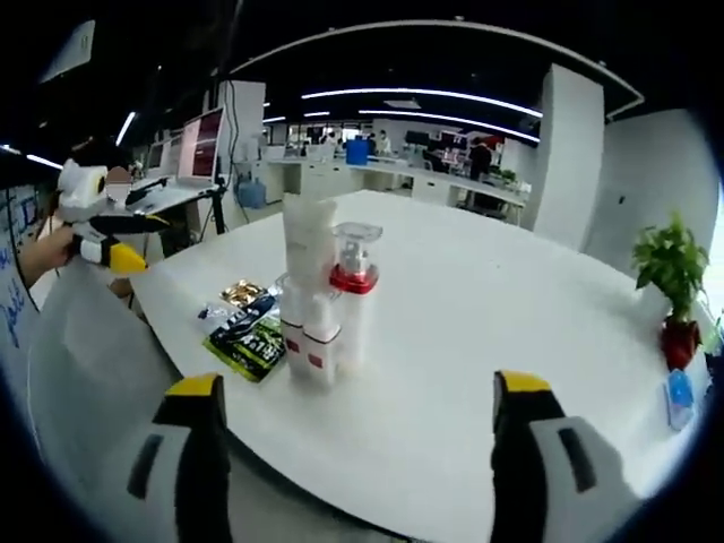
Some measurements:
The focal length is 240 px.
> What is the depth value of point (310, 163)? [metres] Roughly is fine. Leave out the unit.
2.79
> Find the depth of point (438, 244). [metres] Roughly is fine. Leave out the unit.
0.62
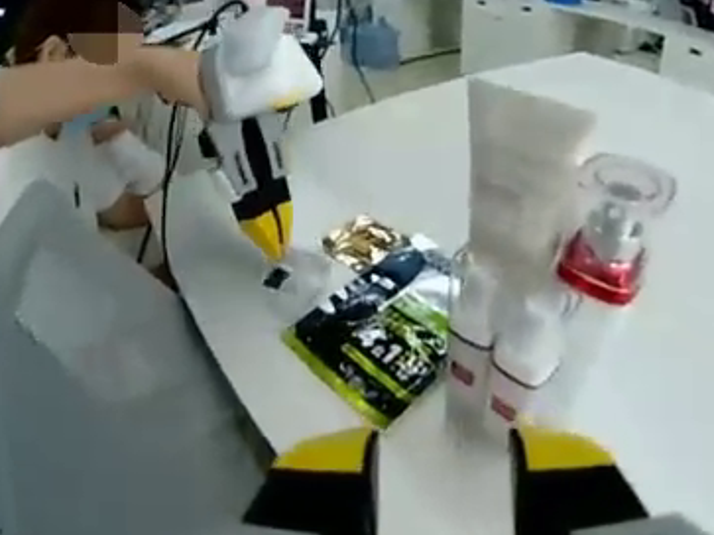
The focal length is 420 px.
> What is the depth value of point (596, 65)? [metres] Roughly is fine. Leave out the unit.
0.83
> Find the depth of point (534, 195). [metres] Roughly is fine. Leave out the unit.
0.16
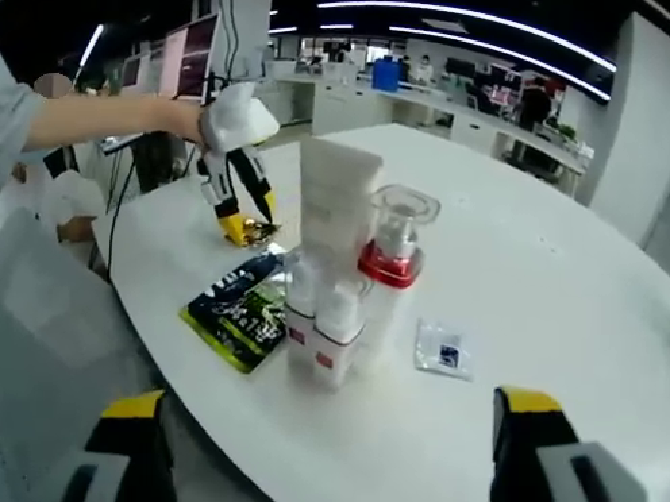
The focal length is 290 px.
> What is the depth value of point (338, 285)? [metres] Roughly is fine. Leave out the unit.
0.17
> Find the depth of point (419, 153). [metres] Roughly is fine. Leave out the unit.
0.79
